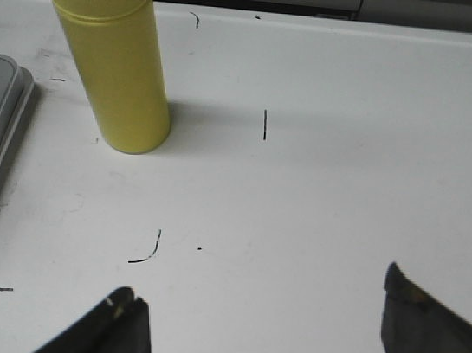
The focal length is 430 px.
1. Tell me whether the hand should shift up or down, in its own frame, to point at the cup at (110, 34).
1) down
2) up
2) up
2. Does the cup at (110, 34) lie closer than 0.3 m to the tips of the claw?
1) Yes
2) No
1) Yes
